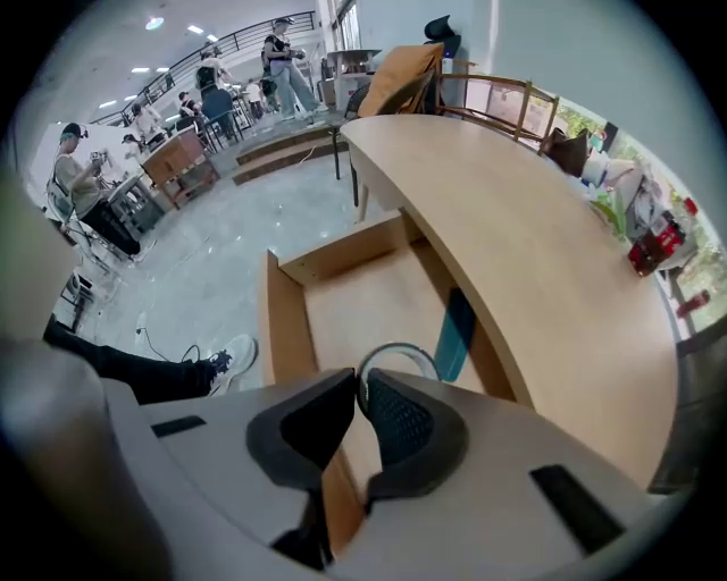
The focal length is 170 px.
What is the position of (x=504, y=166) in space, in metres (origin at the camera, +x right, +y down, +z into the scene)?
(0.246, -0.209, 0.212)

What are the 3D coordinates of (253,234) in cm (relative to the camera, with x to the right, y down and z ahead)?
(-63.0, -29.3, 85.8)

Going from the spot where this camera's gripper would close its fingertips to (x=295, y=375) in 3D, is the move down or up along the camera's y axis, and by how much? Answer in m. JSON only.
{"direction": "down", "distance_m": 0.043}

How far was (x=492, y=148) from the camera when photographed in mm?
262

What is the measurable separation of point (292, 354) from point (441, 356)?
0.563 ft

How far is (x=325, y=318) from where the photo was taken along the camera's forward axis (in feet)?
0.771

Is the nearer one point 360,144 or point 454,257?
point 454,257

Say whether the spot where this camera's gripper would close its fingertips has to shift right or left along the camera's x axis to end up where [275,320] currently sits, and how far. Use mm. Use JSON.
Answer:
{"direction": "left", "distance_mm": 88}

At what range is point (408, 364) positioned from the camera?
0.188m

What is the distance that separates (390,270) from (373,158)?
175 mm

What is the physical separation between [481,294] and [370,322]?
142mm

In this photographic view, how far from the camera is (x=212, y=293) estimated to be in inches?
26.72

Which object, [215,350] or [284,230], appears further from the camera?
[284,230]

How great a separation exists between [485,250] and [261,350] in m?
0.221

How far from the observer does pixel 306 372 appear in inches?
7.20

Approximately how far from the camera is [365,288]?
24.5cm

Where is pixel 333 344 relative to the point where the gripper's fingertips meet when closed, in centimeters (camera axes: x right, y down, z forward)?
(-3.4, 2.5, 11.1)

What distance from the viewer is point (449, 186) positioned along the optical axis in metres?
0.173

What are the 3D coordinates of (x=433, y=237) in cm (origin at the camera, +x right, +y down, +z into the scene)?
(6.2, -4.3, 14.4)

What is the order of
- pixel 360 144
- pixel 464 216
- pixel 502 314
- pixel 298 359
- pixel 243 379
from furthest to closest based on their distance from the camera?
pixel 243 379
pixel 360 144
pixel 298 359
pixel 464 216
pixel 502 314

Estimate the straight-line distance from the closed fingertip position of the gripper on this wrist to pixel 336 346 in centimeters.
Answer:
11.6

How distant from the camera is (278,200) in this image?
101.4cm

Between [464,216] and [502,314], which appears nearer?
[502,314]

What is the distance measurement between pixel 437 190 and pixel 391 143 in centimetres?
18.1

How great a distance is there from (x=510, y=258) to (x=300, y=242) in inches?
32.00

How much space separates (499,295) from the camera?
0.103 metres

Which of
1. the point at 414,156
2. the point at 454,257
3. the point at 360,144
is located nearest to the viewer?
the point at 454,257
